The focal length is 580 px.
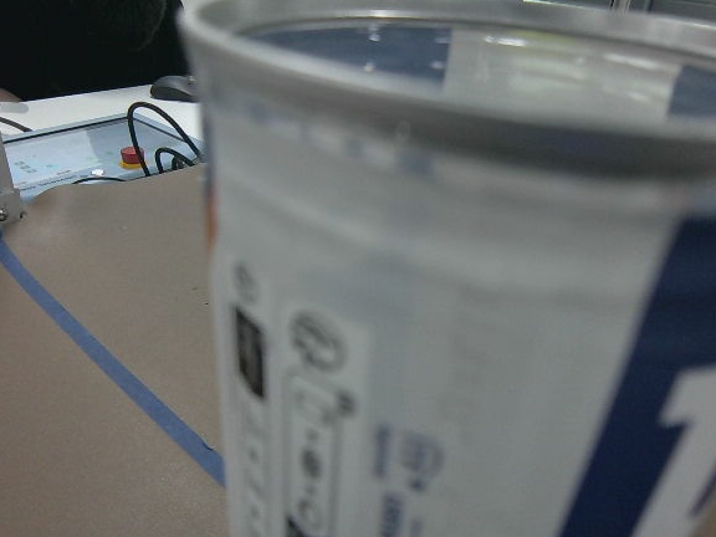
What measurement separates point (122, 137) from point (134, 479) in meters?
0.70

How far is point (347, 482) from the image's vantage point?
0.14m

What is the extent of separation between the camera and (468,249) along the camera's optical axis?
3.56 inches

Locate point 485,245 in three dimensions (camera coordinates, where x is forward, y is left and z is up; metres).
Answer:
(0.090, -0.020, 0.004)

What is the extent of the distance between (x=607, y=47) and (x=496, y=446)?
137 mm

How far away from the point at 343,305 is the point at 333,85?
55 millimetres

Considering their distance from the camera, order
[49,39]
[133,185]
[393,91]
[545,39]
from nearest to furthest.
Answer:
1. [393,91]
2. [545,39]
3. [133,185]
4. [49,39]

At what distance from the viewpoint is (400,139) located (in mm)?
90

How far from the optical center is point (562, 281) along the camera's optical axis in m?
0.09

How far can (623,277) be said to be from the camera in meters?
0.09

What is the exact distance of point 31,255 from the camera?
0.42 m

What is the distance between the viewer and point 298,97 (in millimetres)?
92

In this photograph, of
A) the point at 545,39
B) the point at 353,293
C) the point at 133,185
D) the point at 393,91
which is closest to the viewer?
the point at 393,91

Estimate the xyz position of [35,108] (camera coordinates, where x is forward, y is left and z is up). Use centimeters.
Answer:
(101.8, 56.6, 28.0)

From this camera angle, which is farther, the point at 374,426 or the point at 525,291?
the point at 374,426

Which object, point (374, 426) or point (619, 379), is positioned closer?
point (619, 379)

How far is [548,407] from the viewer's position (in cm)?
9.6

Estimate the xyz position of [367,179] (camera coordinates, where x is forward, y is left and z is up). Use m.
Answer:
(0.092, -0.001, 0.014)

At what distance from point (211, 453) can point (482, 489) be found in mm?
204

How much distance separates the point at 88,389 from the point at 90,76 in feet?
3.83

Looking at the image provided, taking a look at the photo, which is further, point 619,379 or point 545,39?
point 545,39

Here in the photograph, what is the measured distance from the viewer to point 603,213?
0.299ft
